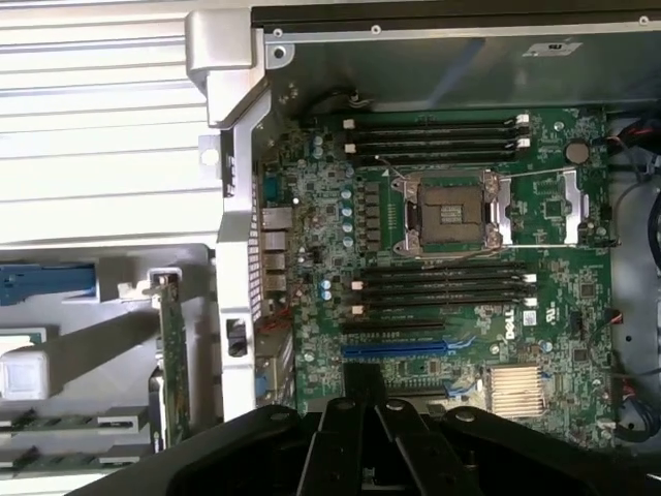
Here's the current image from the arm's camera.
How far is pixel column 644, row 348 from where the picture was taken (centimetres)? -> ~36 centimetres.
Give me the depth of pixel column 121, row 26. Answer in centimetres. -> ~37 centimetres.
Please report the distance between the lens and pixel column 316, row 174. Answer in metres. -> ~0.35 metres.
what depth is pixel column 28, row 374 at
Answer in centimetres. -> ~24 centimetres.
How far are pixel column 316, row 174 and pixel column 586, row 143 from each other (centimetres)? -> ~24 centimetres.
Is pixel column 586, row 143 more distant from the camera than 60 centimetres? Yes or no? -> No.
